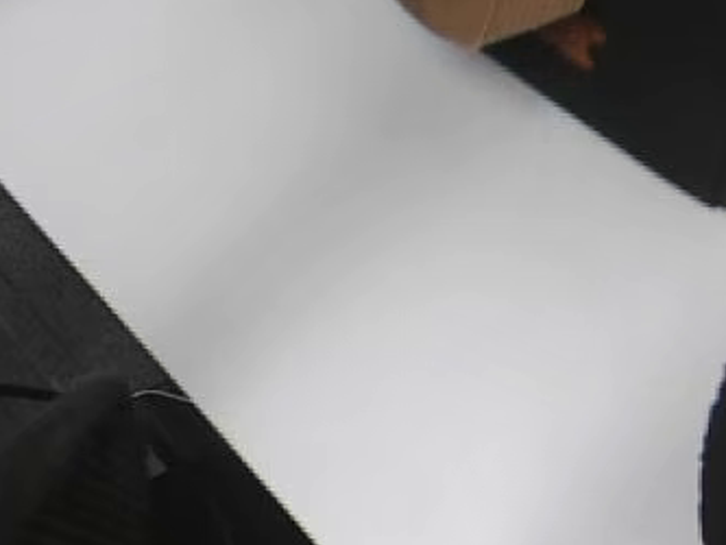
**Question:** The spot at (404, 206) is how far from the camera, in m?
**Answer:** Around 0.423 m.

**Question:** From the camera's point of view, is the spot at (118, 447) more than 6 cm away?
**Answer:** Yes.

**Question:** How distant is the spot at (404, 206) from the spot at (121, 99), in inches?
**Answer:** Around 5.4 in.

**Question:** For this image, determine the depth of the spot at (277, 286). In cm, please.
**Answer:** Around 43.2 cm.

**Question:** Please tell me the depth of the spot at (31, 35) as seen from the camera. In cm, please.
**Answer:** Around 48.9 cm.

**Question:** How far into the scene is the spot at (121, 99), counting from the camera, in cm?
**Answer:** Around 47.0 cm.

